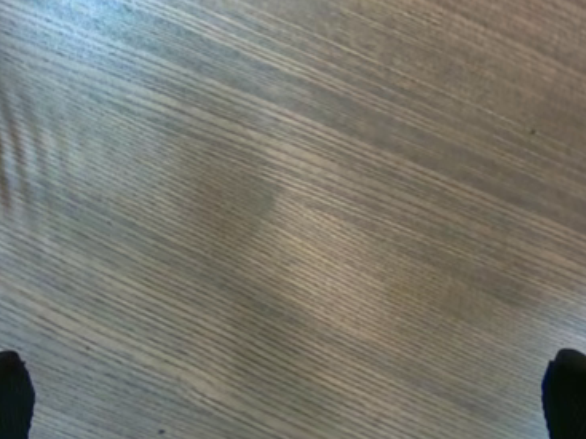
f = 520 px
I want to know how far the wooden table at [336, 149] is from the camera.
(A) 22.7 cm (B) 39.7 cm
(A) 22.7 cm

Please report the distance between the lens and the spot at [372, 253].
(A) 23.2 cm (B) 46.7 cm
(A) 23.2 cm

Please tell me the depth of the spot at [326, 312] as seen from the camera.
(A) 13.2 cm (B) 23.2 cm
(B) 23.2 cm

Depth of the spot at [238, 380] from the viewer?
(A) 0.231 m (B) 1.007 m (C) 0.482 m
(A) 0.231 m

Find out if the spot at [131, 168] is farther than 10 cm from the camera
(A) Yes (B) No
(A) Yes

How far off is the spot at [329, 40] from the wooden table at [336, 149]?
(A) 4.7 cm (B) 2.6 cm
(A) 4.7 cm

